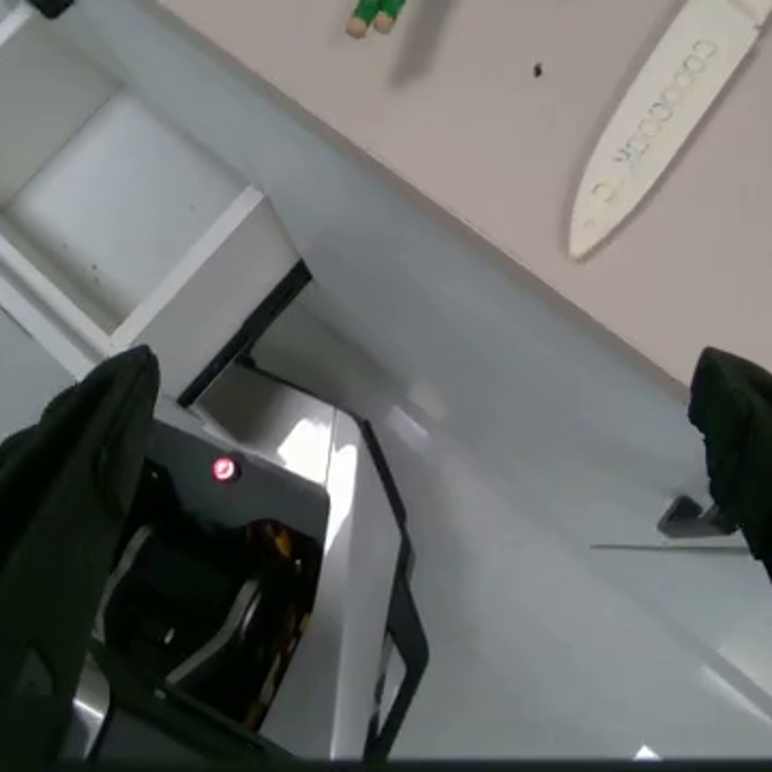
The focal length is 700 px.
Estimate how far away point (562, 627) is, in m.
0.93
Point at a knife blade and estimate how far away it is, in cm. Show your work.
Location: (663, 119)
Opposite edges: (624, 96), (686, 137)
Size in the image = √((686 − 624)² + (137 − 96)²) = 74 px
True size ≈ 2.7 cm
Depth = focal length × true size ÷ size in the image = 700 × 2.7 ÷ 74 = 25.5 cm
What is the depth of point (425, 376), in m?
0.71
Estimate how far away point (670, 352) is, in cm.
23.5
